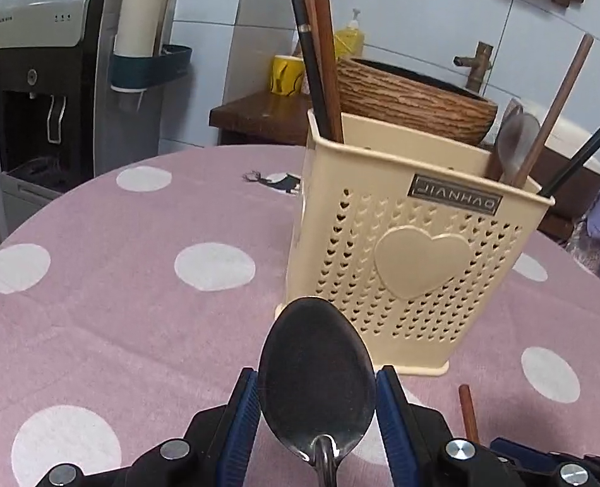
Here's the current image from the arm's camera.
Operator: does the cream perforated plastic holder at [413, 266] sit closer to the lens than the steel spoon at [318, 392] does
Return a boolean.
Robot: False
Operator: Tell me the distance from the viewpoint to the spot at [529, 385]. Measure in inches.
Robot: 10.6 inches
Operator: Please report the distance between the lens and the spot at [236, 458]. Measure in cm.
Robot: 8.1 centimeters
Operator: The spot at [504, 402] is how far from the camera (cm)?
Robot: 25.1 centimeters
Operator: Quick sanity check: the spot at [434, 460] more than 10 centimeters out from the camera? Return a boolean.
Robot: False
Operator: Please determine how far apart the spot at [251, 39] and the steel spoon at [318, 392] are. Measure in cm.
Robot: 89.2 centimeters
